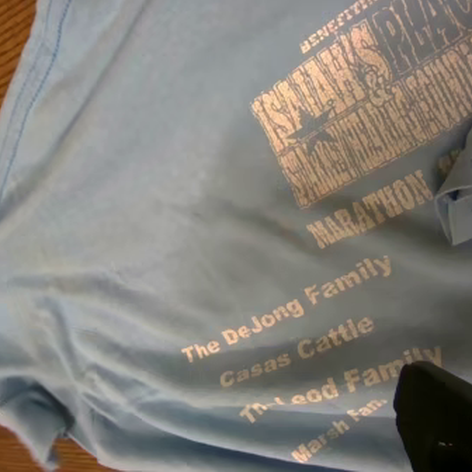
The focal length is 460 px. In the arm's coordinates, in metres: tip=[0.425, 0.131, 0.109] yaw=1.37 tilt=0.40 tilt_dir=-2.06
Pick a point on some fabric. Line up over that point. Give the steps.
Fabric: at (304, 198)
Going straight down, the gripper lands at: (285, 221)
Error right in the picture ≈ 0.008 m
Error up in the picture ≈ 0.011 m
Picture right, in the arm's axes = (cos(yaw), sin(yaw)) = (cos(1.37), sin(1.37)) = (0.199, 0.980)
Picture up, in the arm's axes = (-sin(yaw), cos(yaw)) = (-0.980, 0.199)
Move = error right × picture right + error up × picture up = 0.008 × (0.199, 0.980) + 0.011 × (-0.980, 0.199) = (-0.009, 0.010) m
New position = tip + move = (0.425, 0.131) + (-0.009, 0.010) = (0.416, 0.141) m
Length of the move = √((-0.009)² + 0.010²) = 0.013 m
Lined up before the move (within 0.02 m)? 0.013 < 0.02, so yes
